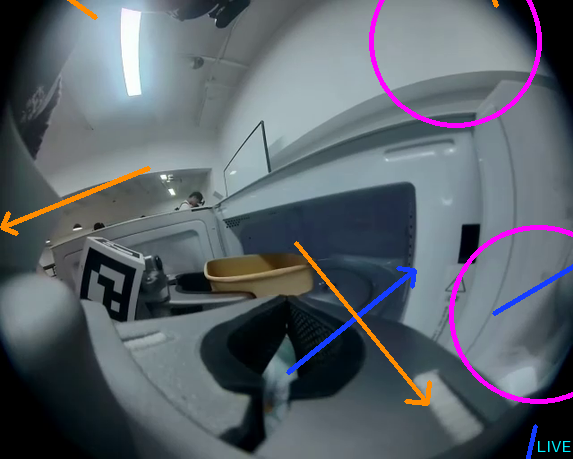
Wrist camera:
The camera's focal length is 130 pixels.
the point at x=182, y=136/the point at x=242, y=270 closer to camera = point at x=242, y=270
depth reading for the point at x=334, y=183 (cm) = 9.0
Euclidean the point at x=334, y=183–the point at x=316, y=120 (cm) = 96.7
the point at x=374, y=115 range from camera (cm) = 59.1
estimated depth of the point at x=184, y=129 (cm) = 197.7
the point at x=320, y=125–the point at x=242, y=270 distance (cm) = 95.5
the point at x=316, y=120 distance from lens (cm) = 75.0
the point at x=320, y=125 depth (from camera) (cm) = 74.9
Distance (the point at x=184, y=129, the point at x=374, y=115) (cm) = 323.3
